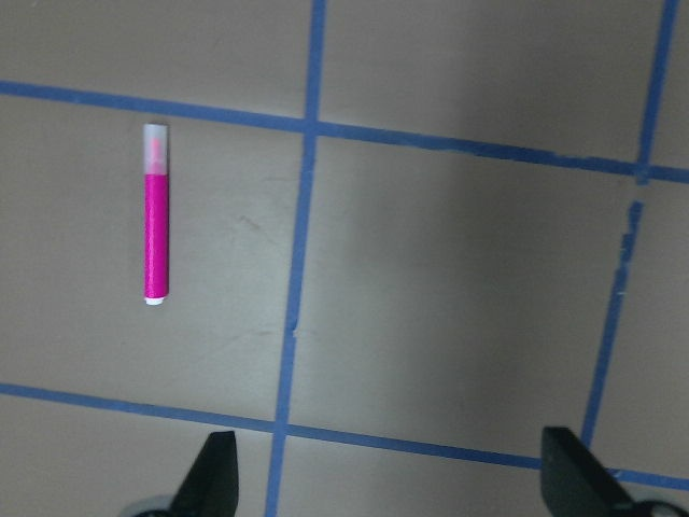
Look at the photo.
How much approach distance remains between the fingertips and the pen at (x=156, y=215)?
About 21 cm along the axis.
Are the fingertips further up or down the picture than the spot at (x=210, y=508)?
The fingertips are further up in the picture.
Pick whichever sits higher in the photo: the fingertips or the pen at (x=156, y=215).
In the photo, the pen at (x=156, y=215) appears higher than the fingertips.
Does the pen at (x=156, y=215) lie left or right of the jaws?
It's left for the pen at (x=156, y=215).
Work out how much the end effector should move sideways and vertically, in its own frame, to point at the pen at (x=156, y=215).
Go 15 cm left and 7 cm up.
